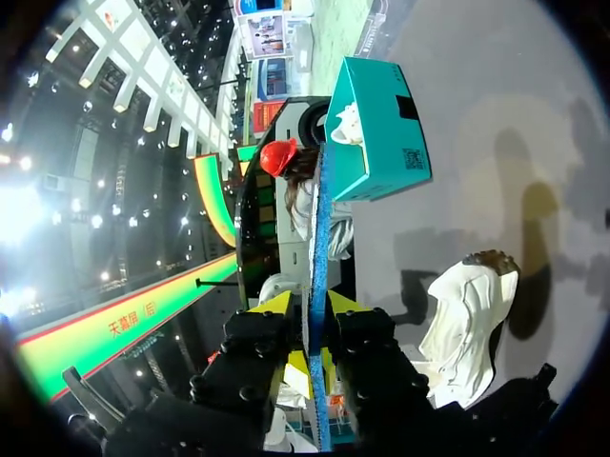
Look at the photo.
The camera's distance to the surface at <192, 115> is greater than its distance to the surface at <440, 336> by 5.46 m.
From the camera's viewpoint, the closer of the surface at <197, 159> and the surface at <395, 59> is the surface at <395, 59>.
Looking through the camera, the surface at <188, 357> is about 4.95 m away.
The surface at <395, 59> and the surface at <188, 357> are 8.35 m apart.
